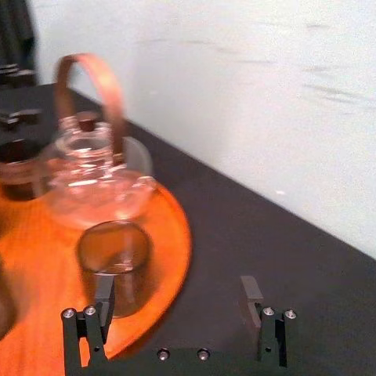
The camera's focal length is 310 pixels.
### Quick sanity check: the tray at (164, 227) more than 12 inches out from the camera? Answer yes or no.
yes

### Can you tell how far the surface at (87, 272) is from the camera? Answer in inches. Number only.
9.4

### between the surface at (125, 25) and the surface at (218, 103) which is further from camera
surface at (125, 25)

